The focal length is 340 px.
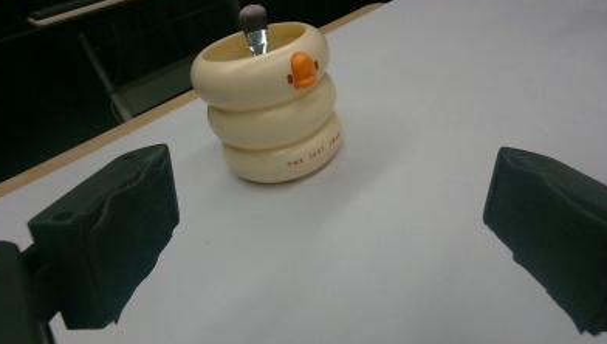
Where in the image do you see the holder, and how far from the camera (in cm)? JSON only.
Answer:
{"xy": [268, 104], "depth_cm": 22.3}

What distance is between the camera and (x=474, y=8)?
0.527 metres

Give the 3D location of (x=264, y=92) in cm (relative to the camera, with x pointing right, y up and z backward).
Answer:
(-2.5, 5.1, -21.6)

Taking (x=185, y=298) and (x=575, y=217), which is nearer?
(x=575, y=217)

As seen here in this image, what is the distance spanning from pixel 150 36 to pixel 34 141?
70.5 centimetres

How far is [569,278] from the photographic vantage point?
2.67 inches

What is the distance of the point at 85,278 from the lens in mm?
63

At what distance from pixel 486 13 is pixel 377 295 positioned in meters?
0.500

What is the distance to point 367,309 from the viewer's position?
6.61 inches

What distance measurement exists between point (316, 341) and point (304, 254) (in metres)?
0.054

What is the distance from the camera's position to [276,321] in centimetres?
17.3

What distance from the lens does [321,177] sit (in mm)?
262

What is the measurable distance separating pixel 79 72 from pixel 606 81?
5.630 ft

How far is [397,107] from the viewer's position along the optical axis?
12.82 inches

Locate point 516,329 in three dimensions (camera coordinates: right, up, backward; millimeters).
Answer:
(94, -69, -145)

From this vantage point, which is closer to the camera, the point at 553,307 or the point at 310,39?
the point at 553,307

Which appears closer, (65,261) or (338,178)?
(65,261)

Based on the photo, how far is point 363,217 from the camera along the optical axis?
0.218m
